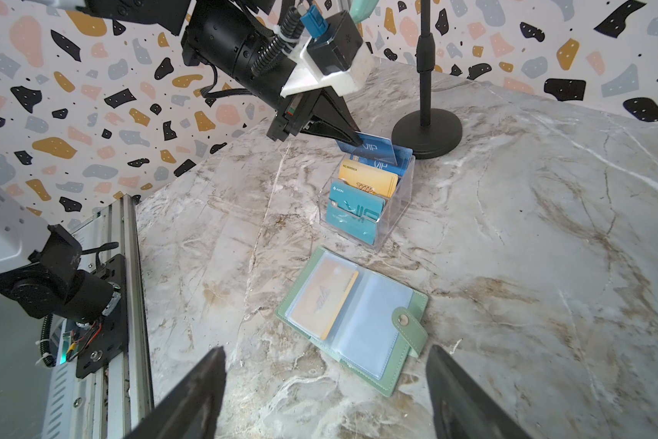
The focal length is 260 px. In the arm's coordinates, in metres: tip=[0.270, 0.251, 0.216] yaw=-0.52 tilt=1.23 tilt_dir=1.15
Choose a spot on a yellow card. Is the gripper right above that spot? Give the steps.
Yellow card: at (361, 175)
Going straight down, the gripper lands at: (383, 425)
Error right in the picture: about 0.016 m (measured in the arm's xy plane; from this camera angle, the point appears left of the landing spot)
Error up in the picture: about 0.256 m
Picture right, in the arm's axes = (cos(yaw), sin(yaw)) = (cos(-0.52), sin(-0.52)) = (0.868, -0.497)
Picture up, in the arm's axes = (-sin(yaw), cos(yaw)) = (0.497, 0.868)
Move = error right * picture right + error up * picture up = 0.016 * (0.868, -0.497) + 0.256 * (0.497, 0.868) = (0.141, 0.214) m
Goal = tip + move = (0.270, 0.251) + (0.141, 0.214) = (0.411, 0.465) m
Distance to move = sqrt(0.141^2 + 0.214^2) = 0.256 m
Lined up (within 0.02 m)? 0.256 >= 0.02, so no
